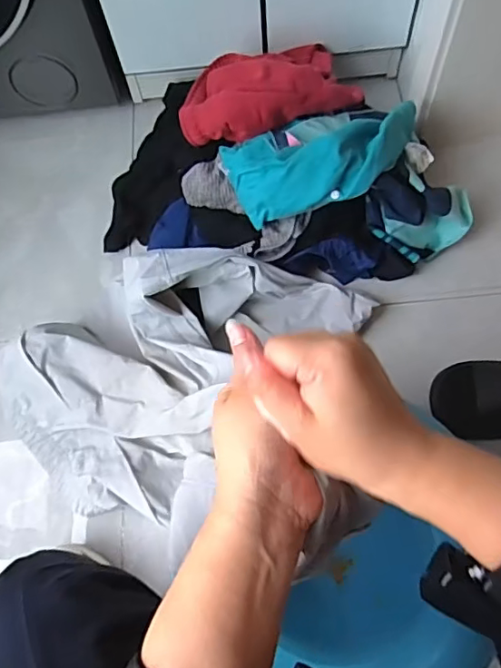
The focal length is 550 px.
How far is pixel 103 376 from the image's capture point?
0.850 m

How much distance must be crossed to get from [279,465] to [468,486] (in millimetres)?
99

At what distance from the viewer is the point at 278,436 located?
312 mm

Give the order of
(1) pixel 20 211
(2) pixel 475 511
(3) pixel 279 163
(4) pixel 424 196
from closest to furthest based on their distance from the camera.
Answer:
(2) pixel 475 511
(3) pixel 279 163
(4) pixel 424 196
(1) pixel 20 211

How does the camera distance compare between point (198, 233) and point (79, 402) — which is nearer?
point (79, 402)

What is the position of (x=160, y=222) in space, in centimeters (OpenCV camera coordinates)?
(-16.1, -19.9, 97.8)

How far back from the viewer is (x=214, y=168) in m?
0.892

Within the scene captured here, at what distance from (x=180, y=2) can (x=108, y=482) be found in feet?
2.886

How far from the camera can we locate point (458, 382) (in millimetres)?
825

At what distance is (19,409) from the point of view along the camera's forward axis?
0.860 meters

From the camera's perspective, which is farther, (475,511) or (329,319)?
(329,319)

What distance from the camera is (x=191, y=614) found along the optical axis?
28.6cm

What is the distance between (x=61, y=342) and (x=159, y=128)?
45.5cm

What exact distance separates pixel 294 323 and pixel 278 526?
623mm

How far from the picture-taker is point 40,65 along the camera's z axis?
1.022 meters

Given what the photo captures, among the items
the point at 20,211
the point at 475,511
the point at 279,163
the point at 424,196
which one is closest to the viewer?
the point at 475,511

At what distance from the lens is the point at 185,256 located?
2.731 ft

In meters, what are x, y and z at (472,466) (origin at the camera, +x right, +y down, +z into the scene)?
(0.116, 0.069, 0.292)

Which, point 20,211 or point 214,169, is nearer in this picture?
point 214,169

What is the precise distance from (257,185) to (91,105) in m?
0.518

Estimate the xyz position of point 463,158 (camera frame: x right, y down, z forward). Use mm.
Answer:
(378, -312, 948)

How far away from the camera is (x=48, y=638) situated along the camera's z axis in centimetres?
30.8

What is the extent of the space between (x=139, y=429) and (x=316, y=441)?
0.566m
